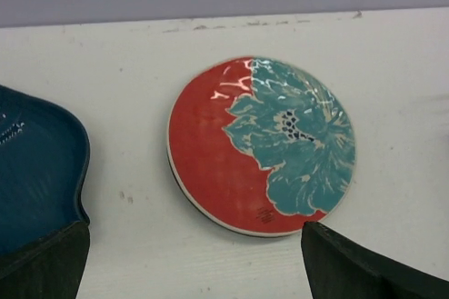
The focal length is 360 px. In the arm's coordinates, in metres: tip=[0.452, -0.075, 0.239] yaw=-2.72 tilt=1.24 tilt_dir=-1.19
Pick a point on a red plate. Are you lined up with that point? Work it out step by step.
Red plate: pixel (214, 149)
Where the gripper would land if lowered straight down: (178, 284)
Gap right in the picture ≈ 0.036 m
Gap up in the picture ≈ 0.141 m
Picture right, in the arm's axes = (cos(yaw), sin(yaw)) = (cos(-2.72), sin(-2.72)) = (-0.912, -0.409)
Picture up, in the arm's axes = (-sin(yaw), cos(yaw)) = (0.409, -0.912)
Move = gap right × picture right + gap up × picture up = 0.036 × (-0.912, -0.409) + 0.141 × (0.409, -0.912) = (0.025, -0.143) m
Goal = tip + move = (0.452, -0.075) + (0.025, -0.143) = (0.477, -0.218) m
Length of the move = √(0.025² + (-0.143)²) = 0.145 m
Lined up (within 0.02 m)? 0.145 ≥ 0.02, so no
